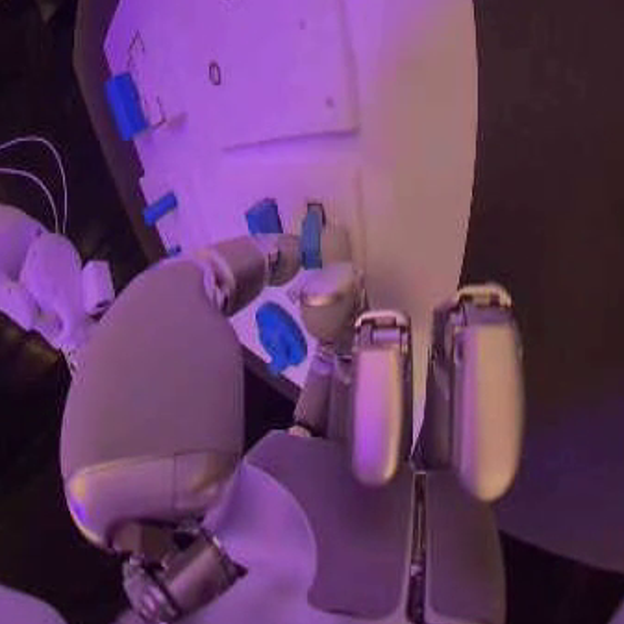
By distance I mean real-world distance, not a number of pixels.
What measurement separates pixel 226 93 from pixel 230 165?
0.155 feet

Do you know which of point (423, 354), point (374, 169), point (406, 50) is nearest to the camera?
point (406, 50)

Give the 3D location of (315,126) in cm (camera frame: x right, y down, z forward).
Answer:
(0.3, -7.1, 10.7)

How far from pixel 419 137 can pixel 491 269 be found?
58mm

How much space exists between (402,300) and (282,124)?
0.335 ft

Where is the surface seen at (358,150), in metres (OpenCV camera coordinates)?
(0.023, -0.061, 0.109)

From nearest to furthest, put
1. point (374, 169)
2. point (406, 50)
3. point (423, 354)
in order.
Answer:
point (406, 50) < point (374, 169) < point (423, 354)

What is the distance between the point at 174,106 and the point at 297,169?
4.92 inches

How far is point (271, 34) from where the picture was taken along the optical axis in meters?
0.090

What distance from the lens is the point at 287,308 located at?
0.733 ft

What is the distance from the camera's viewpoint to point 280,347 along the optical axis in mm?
238

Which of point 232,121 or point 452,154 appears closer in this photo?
point 452,154

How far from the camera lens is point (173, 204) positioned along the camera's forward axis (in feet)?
0.745

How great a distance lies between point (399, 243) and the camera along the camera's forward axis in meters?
0.123

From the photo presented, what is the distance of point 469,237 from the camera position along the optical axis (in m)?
0.100

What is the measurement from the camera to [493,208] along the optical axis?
8.7 cm

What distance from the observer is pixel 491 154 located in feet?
0.253

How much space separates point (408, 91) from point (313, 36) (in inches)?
1.76

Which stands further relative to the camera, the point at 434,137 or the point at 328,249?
the point at 328,249

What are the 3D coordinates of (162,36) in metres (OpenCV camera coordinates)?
(-0.111, -0.170, 0.121)

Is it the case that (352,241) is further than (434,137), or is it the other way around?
(352,241)

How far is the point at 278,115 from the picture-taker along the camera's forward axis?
4.50 inches
